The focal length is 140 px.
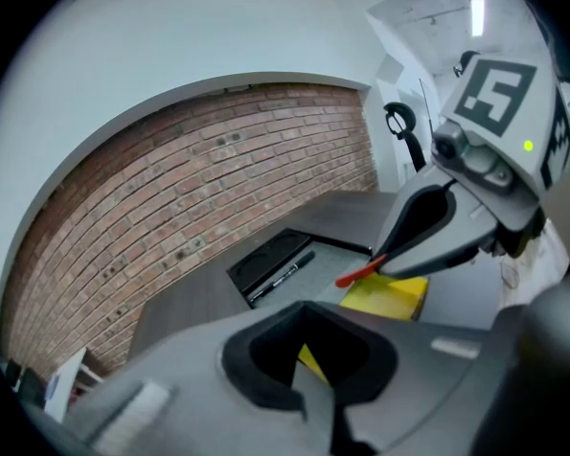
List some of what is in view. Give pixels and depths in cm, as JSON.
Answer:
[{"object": "red strip", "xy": [359, 274], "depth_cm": 12.2}]

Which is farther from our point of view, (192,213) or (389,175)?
(389,175)

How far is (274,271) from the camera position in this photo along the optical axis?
0.893 ft

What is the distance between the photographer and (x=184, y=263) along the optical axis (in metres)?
0.562

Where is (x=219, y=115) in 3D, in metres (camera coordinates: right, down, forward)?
(-0.282, -0.476, 0.499)

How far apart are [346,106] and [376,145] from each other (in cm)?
38.7

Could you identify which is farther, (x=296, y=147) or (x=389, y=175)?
(x=389, y=175)

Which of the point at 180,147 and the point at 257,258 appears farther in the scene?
the point at 180,147

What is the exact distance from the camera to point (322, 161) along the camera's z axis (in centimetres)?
78.4

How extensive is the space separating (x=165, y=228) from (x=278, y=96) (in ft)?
2.632

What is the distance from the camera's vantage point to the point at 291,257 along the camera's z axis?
29.3 cm

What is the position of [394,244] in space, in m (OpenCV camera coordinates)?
(0.099, 0.015, 0.110)

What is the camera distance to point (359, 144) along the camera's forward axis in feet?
2.952

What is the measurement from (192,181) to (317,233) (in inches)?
20.84

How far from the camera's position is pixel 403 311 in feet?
0.530

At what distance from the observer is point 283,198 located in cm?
72.2

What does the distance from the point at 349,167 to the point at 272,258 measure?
2.943ft

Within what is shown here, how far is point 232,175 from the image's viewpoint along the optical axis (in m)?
0.590
